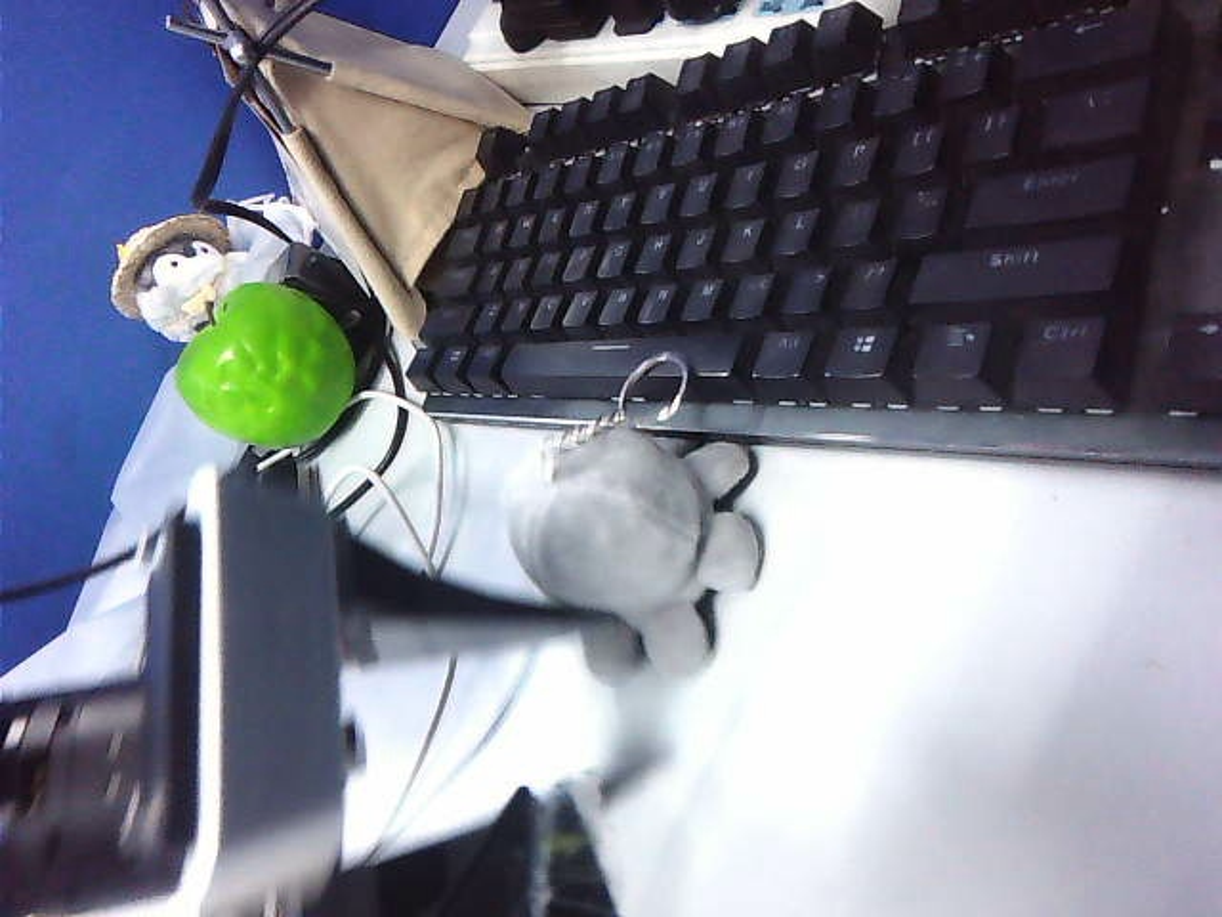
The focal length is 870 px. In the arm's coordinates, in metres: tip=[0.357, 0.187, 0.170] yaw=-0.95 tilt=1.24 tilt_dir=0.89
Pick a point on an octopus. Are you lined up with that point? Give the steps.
Octopus: at (631, 535)
Spot straight below the gripper: below the image
Gap right in the image ≈ -0.060 m
Gap up in the image ≈ 0.092 m
Image right, in the arm's axes = (cos(yaw), sin(yaw)) = (cos(-0.95), sin(-0.95)) = (0.582, -0.813)
Image up, in the arm's axes = (-sin(yaw), cos(yaw)) = (0.813, 0.582)
Move = gap right × image right + gap up × image up = -0.060 × (0.582, -0.813) + 0.092 × (0.813, 0.582) = (0.040, 0.102) m
Goal = tip + move = (0.357, 0.187) + (0.040, 0.102) = (0.397, 0.289) m
Distance to move = √(0.040² + 0.102²) = 0.110 m
Lined up (within 0.02 m)? 0.110 ≥ 0.02, so no
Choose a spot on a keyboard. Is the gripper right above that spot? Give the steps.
Keyboard: at (860, 213)
Spot straight below the gripper: below the image
Gap right in the image ≈ 0.019 m
Gap up in the image ≈ 0.164 m
Image right, in the arm's axes = (cos(yaw), sin(yaw)) = (cos(-0.95), sin(-0.95)) = (0.582, -0.813)
Image up, in the arm's axes = (-sin(yaw), cos(yaw)) = (0.813, 0.582)
Move = gap right × image right + gap up × image up = 0.019 × (0.582, -0.813) + 0.164 × (0.813, 0.582) = (0.144, 0.080) m
Goal = tip + move = (0.357, 0.187) + (0.144, 0.080) = (0.501, 0.267) m
Distance to move = √(0.144² + 0.080²) = 0.165 m
Lined up (within 0.02 m)? 0.165 ≥ 0.02, so no
